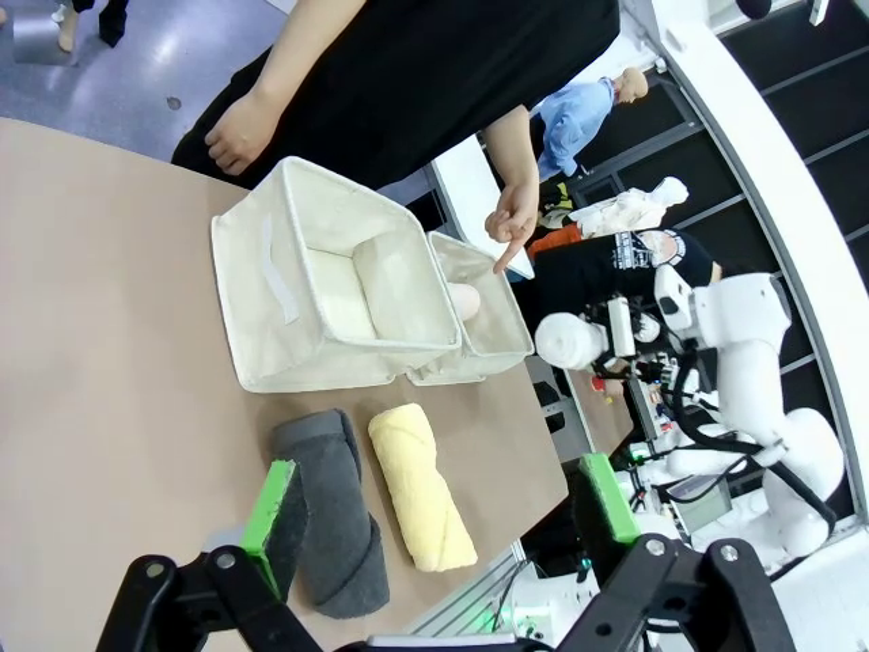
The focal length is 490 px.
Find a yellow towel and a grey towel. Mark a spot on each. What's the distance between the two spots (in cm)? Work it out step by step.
Yellow towel: at (439, 542), depth ≈ 56.3 cm
Grey towel: at (342, 567), depth ≈ 41.8 cm
Offset in the image plane ≈ 9.8 cm
Depth offset = 56.3 - 41.8 = 14.5 cm
Straight-line distance = sqrt(offset in the image plane^2 + depth offset^2) = sqrt(9.8^2 + 14.5^2) = 17.5 cm
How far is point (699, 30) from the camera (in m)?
4.400
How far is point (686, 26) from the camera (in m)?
4.391
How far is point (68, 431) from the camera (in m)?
0.305
